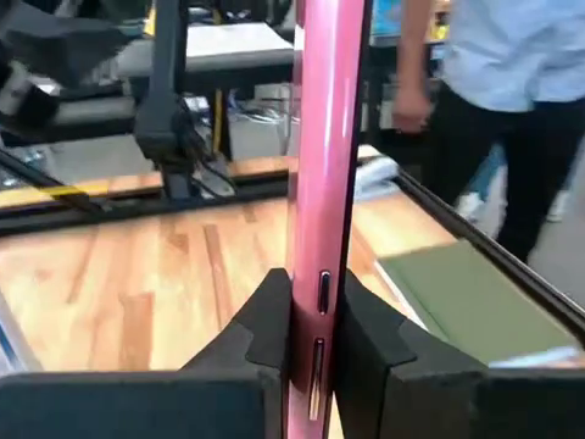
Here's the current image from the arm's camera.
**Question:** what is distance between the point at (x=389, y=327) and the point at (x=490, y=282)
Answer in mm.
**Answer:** Straight line: 439 mm.

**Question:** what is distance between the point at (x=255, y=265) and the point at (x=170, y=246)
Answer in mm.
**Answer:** Straight line: 130 mm.

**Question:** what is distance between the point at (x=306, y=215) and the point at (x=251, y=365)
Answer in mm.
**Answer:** Straight line: 32 mm.

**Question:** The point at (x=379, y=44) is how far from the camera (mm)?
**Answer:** 2075 mm or so.

